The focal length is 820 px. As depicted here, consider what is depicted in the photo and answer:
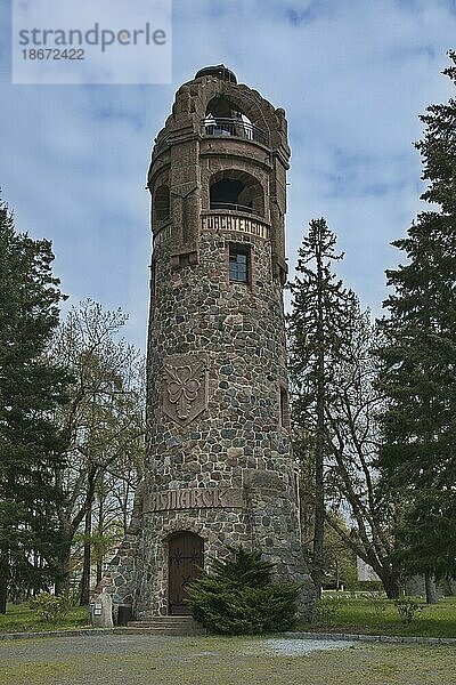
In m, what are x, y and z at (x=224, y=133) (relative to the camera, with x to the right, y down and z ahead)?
(-0.12, -6.16, 24.06)

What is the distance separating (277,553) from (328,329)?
38.8ft

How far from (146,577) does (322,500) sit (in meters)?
9.14

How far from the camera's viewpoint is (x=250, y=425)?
2102cm

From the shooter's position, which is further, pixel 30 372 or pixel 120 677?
pixel 30 372

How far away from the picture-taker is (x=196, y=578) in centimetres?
1950

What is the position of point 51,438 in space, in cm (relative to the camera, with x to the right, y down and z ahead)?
(-557, 305, 2583)

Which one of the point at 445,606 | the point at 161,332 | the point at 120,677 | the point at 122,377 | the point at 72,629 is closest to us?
the point at 120,677

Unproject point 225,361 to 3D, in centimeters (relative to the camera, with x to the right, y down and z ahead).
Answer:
(-7, 49, 2128)

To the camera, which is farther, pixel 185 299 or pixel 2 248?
pixel 2 248

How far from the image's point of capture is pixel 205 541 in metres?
19.9

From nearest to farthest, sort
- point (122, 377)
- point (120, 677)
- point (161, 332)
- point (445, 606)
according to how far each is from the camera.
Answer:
point (120, 677), point (161, 332), point (445, 606), point (122, 377)

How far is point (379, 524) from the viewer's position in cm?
2845

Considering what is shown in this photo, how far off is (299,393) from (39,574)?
1111 cm

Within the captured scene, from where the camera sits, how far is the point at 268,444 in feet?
69.6

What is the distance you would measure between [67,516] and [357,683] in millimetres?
22747

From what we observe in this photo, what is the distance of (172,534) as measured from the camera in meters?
20.3

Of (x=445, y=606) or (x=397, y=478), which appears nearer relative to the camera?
(x=397, y=478)

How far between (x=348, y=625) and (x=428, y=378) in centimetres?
631

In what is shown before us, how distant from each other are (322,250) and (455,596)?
19212mm

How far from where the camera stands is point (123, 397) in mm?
31797

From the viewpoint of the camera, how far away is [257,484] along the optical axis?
67.1 feet

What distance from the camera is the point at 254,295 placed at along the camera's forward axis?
72.9 feet
